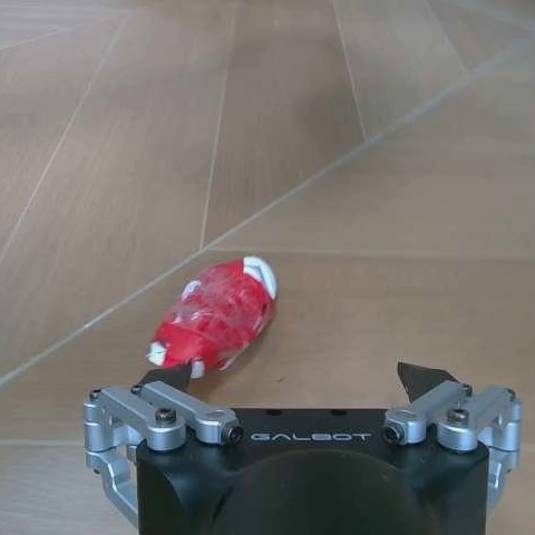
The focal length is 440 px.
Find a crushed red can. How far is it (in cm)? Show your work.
Position in the image: (214, 314)
Endpoints: (181, 294), (253, 342)
Size in pixels = √((253 − 181)² + (342 − 294)²) = 87 px
Actual size ≈ 5.1 cm
Depth = focal length × actual size / size in pixels = 440 × 5.1 / 87 = 25.8 cm
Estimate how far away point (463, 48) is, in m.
0.54
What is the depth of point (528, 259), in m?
0.32
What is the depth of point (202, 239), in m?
0.33
